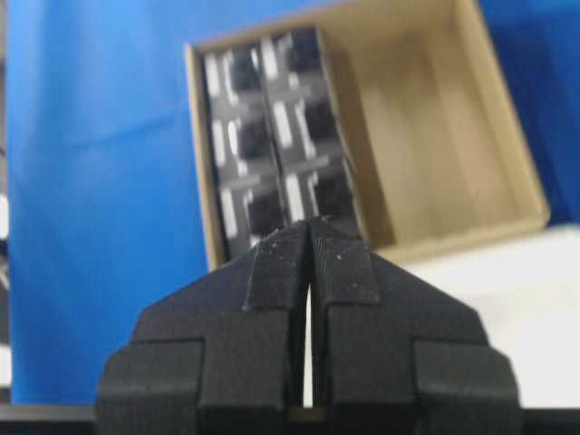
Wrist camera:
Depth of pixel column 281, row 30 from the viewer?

46.8 centimeters

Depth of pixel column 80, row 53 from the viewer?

57.8 centimeters

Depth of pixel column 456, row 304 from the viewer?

9.5 centimeters

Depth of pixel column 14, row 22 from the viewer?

61.5 centimeters

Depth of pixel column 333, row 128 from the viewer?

42.4 centimeters

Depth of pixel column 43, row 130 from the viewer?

56.3 centimeters

